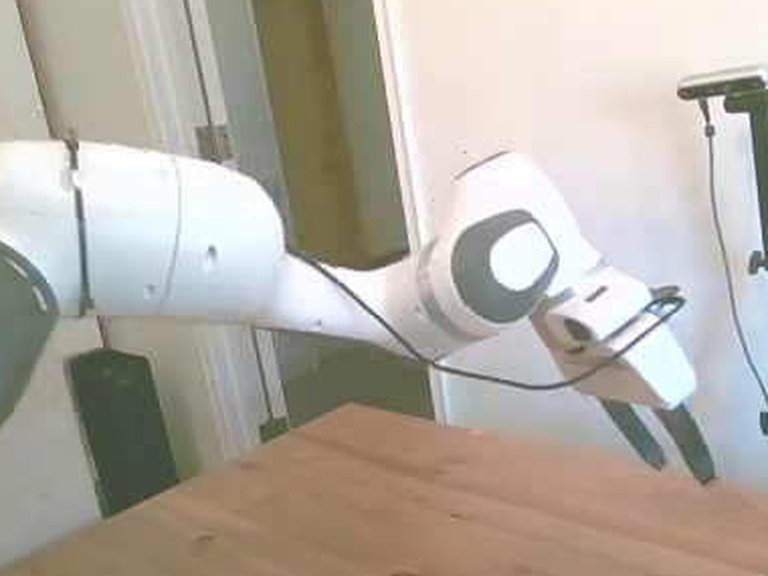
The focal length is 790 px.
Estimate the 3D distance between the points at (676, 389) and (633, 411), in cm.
14.9
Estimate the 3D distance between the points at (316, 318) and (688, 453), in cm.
34.8
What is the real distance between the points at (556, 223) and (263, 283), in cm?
27.5
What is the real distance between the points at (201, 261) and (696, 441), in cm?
45.5
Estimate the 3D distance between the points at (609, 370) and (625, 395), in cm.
2.7
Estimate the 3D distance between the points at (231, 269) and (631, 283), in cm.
33.4
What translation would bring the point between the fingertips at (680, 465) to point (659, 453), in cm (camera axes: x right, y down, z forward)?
-1.0, -0.5, 3.9
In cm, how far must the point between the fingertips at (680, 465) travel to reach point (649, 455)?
4.2
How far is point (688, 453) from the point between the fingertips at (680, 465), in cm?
6.1
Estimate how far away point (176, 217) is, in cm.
48.6
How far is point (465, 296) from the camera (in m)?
0.617
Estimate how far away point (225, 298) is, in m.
0.510
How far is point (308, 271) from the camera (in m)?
0.656
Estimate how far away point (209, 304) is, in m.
0.509
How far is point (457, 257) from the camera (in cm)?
61.9
